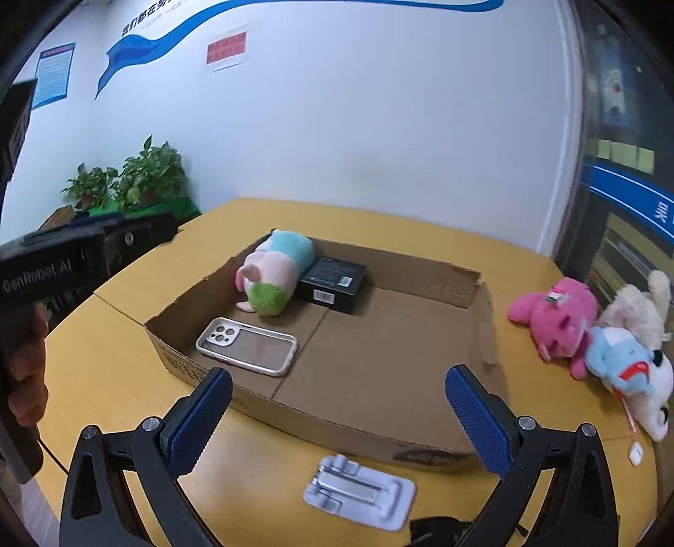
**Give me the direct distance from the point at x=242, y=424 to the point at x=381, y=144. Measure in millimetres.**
Estimated: 914 millimetres.

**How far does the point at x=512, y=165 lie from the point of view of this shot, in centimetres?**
It's roughly 68.7 centimetres from the lens.

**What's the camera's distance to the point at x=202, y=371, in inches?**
9.8 inches from the camera.

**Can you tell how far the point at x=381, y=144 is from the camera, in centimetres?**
It's roughly 80.8 centimetres from the lens.

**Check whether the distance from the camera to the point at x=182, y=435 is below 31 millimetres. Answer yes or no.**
no

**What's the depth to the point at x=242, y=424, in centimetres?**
That's 27.9 centimetres.

